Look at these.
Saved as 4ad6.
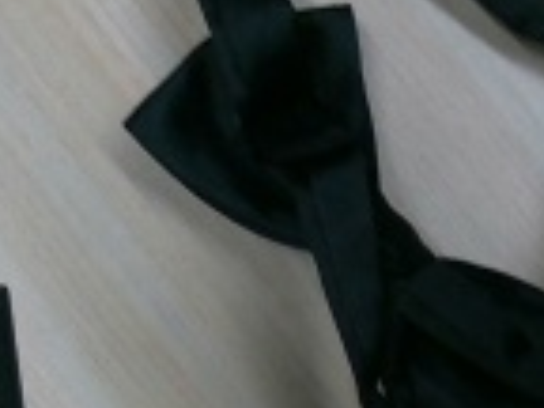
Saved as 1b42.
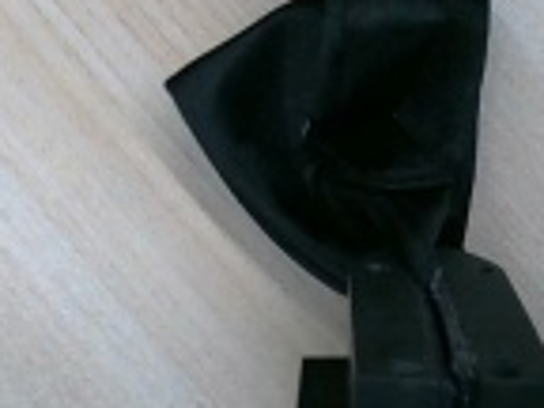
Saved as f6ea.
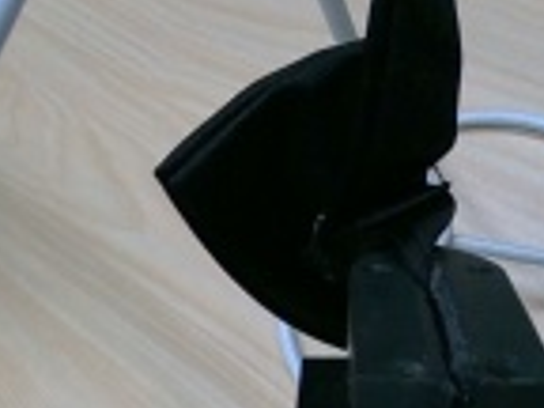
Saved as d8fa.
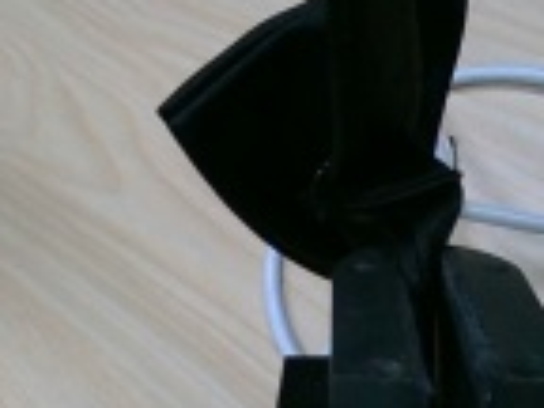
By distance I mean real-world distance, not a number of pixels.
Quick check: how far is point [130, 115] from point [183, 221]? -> 0.060 metres.
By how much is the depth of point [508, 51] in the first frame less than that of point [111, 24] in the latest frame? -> 0.203 metres.
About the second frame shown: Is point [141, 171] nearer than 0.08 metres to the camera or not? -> No.
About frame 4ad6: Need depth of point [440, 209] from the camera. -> 0.163 metres.
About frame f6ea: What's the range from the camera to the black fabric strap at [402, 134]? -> 0.115 metres.
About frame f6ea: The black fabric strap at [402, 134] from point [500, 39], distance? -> 0.235 metres.
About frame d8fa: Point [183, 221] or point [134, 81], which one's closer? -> Point [183, 221].
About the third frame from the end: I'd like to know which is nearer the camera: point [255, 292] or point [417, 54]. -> Point [417, 54].
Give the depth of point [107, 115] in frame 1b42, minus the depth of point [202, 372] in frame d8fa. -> -0.137 metres.
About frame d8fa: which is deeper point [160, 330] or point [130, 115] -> Point [130, 115].
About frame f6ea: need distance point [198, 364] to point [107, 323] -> 0.047 metres.
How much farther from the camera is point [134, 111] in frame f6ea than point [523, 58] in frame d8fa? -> 0.102 metres.
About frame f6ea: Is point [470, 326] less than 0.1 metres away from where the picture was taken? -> Yes.
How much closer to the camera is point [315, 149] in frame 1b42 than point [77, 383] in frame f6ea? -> 0.211 metres.
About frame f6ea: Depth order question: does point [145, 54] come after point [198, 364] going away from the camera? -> Yes.
